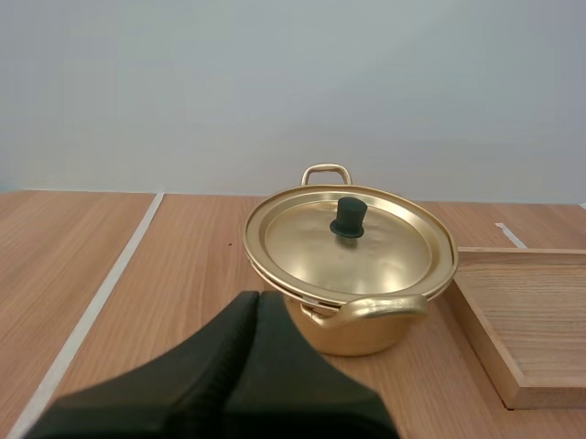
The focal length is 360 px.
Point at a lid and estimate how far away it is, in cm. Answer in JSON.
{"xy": [336, 244], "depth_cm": 26.8}
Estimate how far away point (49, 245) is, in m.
0.368
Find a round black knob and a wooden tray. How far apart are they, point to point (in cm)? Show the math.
Round black knob: pixel (346, 226), depth ≈ 27.5 cm
Wooden tray: pixel (515, 299), depth ≈ 32.6 cm
Difference in the image plane ≈ 17.8 cm
Depth difference = 32.6 − 27.5 = 5.1 cm
Distance = √(difference in the image plane² + depth difference²) = √(17.8² + 5.1²) = 18.5 cm
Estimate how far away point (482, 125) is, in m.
0.454
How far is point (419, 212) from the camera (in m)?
0.322
